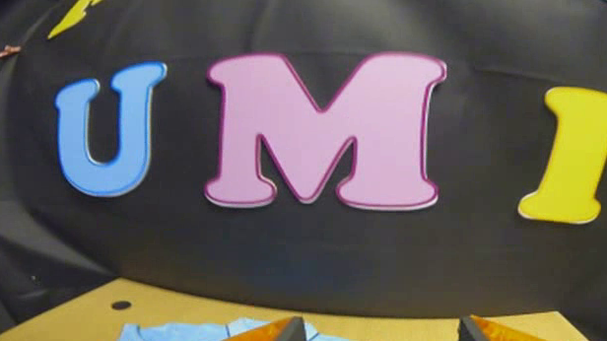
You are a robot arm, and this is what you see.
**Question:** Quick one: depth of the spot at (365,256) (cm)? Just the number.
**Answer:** 47.5

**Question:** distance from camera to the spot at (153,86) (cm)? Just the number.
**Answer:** 45.0

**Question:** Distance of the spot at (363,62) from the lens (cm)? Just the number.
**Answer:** 37.9

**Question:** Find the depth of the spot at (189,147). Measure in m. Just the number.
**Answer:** 0.469

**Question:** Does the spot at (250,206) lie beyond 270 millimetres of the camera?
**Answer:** Yes.

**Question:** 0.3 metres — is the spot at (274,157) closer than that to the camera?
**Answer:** No.

